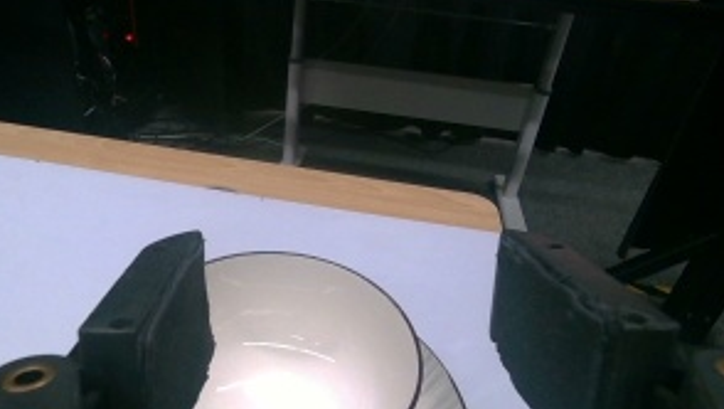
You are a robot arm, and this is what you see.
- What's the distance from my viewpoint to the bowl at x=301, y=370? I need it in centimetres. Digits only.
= 26.3
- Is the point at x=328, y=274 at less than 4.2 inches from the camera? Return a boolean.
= False
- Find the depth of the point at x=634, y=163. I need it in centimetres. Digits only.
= 229.4
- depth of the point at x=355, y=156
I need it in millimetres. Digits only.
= 1943
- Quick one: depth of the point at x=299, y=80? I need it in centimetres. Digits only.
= 169.9
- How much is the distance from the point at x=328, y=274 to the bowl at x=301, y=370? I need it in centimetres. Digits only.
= 5.3
